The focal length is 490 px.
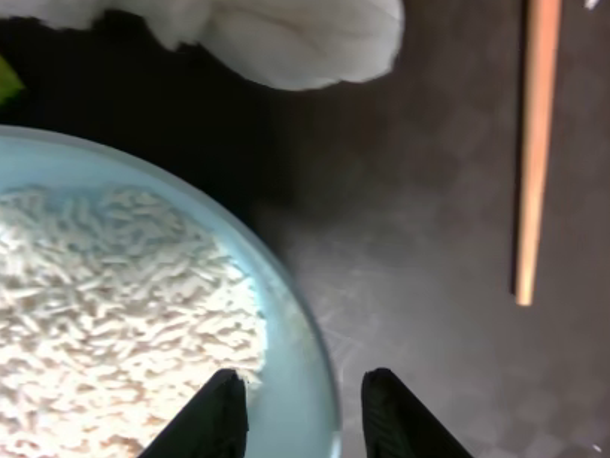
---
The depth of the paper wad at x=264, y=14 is 4 in.
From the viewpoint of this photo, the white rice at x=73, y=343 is 5 in away.
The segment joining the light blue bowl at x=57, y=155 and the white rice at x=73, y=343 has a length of 2 in.
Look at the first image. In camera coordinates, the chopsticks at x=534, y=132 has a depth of 5 in.
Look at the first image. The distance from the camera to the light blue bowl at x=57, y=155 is 4 in.
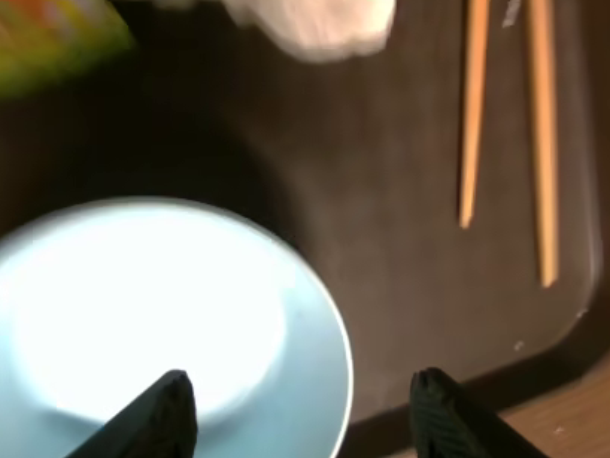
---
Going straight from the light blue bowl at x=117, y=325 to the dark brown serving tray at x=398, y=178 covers 5 in.
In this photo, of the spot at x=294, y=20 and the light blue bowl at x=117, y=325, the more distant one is the light blue bowl at x=117, y=325.
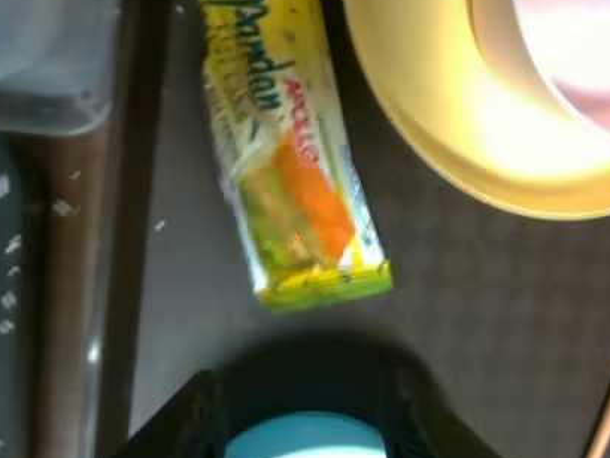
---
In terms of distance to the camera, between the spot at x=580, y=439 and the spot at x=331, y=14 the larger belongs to the spot at x=580, y=439.
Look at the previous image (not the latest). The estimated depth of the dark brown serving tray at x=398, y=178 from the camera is 8 in.
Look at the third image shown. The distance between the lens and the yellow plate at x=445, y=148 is 8 in.
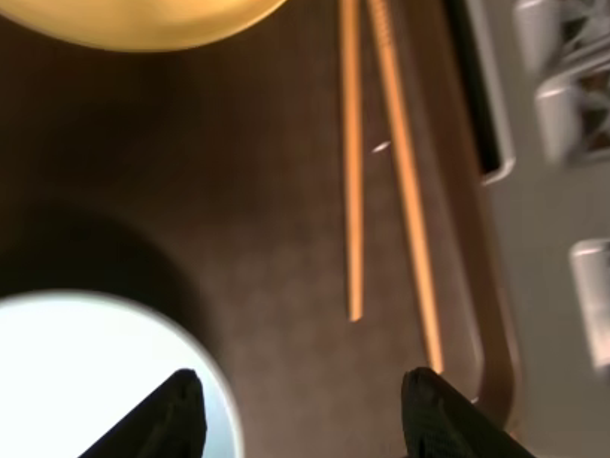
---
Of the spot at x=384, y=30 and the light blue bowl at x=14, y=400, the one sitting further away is the spot at x=384, y=30.
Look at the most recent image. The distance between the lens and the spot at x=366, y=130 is 9 in.
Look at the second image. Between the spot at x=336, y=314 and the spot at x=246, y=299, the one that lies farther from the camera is the spot at x=246, y=299.
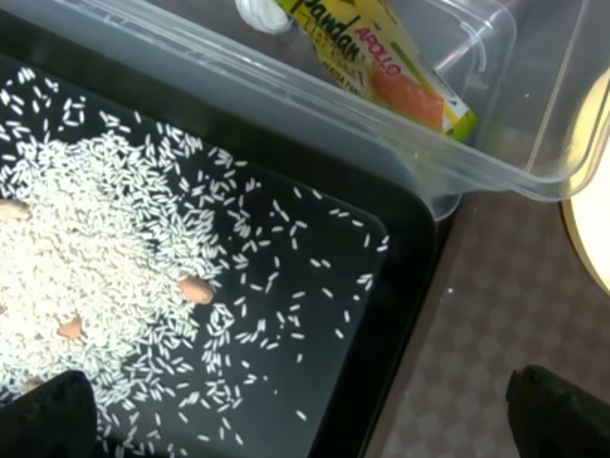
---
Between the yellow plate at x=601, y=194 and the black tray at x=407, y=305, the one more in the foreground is the black tray.
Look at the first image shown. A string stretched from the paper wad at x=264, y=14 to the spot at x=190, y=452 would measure 3 in.
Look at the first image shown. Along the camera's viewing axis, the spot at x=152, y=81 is 5 in out.
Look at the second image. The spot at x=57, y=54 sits 6 in from the camera.
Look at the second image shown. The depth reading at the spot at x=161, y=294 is 7 in.
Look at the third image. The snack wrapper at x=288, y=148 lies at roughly 7 in from the camera.
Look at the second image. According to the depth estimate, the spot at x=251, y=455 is 7 in from the camera.
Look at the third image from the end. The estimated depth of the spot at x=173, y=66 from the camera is 7 in.
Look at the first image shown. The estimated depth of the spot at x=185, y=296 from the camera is 5 in.
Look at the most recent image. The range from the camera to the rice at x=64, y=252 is 10 in.
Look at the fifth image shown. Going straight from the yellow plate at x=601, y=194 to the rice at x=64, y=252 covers 12 in.
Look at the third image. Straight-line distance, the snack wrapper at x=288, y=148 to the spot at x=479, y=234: 4 in.
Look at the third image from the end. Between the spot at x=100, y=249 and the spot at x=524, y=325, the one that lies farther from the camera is the spot at x=524, y=325.
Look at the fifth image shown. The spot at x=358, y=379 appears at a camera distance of 10 in.
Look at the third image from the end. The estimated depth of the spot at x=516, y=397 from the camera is 9 in.
